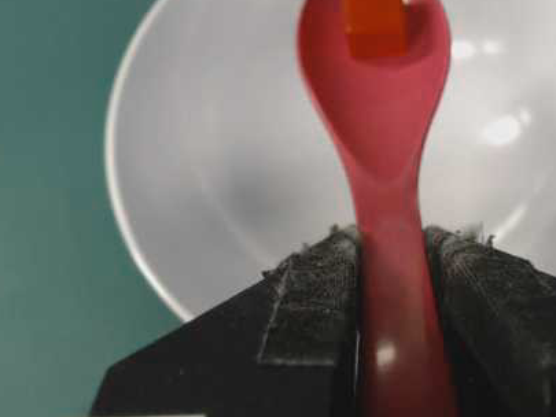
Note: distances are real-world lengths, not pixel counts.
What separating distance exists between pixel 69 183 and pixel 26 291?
0.133 feet

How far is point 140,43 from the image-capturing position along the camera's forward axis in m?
0.257

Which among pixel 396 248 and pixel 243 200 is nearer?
pixel 396 248

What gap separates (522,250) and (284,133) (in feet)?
0.281

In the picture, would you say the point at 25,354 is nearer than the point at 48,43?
Yes

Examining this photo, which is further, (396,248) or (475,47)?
(475,47)

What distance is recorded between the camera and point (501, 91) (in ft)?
0.925

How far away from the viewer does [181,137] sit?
10.56 inches

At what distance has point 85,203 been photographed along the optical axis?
0.312 m

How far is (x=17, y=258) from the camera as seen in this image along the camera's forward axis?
30.7 centimetres

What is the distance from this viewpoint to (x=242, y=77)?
0.287 meters

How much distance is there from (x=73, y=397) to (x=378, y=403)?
175 mm

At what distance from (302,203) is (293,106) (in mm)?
34

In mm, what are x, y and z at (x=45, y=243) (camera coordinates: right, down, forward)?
(-79, 12, 308)

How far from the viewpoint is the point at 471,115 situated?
0.286m

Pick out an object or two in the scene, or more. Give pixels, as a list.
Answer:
- tiny red-orange cube (374, 15)

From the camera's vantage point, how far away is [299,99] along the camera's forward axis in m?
0.296

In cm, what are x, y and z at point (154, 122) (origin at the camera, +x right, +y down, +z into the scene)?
(-3.5, -2.5, 26.0)
